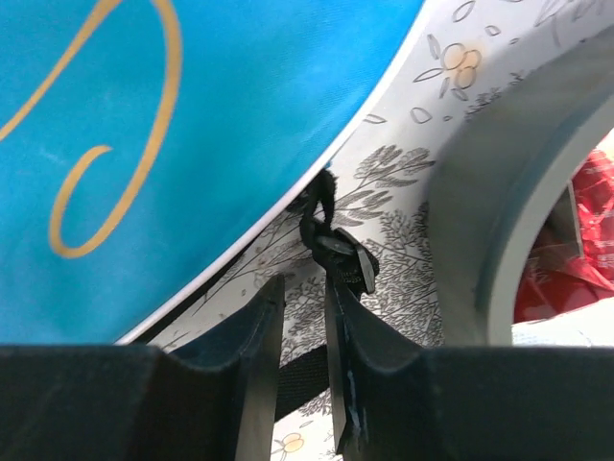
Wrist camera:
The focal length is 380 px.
Query: Work out how far point (x=50, y=206) is from the camera's viewpoint. Use mm. Roughly is fine. Leave out the unit.
Result: 101
Query: What is the true 3D distance from point (x=259, y=58) to point (x=507, y=300) (mm)? Roughly is fine. Leave out the unit.
Result: 92
Query: Estimate the distance from the camera to point (x=467, y=297). Use mm. Roughly is fine. Leave out the unit.
Result: 117
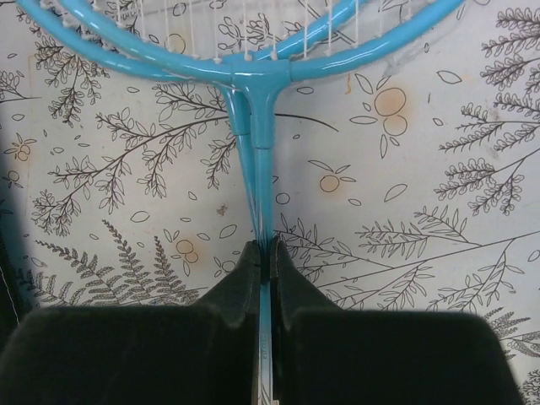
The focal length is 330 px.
Query: Work out how far point (x=64, y=120) is from the camera's viewpoint. Use mm. Roughly is fine. Leave out the unit.
Result: 155
Query: What is the true 3D distance from point (x=526, y=340) to point (x=64, y=120) (mm)? Roughly is fine. Leave out the unit.
Result: 247
Query: Estimate the distance from the camera to point (x=403, y=308). Use mm. Roughly is fine. Leave out the unit.
Result: 163
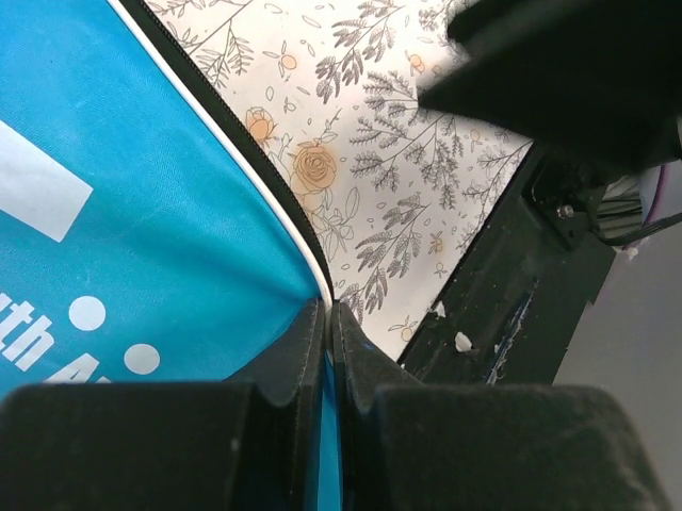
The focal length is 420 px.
Query: Work out how far point (x=310, y=272) is from the camera's viewpoint. Use mm. Roughly is fine. Leave out the unit.
Result: 139
Query: What is the true 3D distance from point (x=279, y=358) to point (x=310, y=272) (mm)? Roughly is fine. Leave out the unit.
Result: 49
Query: Estimate the distance from the camera to point (x=288, y=277). Use mm. Roughly is fine. Leave out the unit.
Result: 140
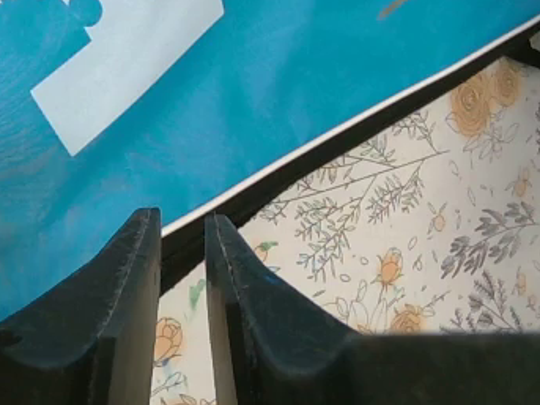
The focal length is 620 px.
Query: Work out how far point (x=455, y=161) is from the camera's viewpoint. Use mm. Roughly is fine. Leave out the unit.
Result: 370
Query: What is the true 3D distance from point (x=68, y=267) to point (x=54, y=350) (mm)? Roughly is fine. Leave out the unit.
Result: 141
Query: Estimate the distance from the camera to point (x=54, y=350). Use mm. Roughly is fine. Leave out the unit.
Result: 71
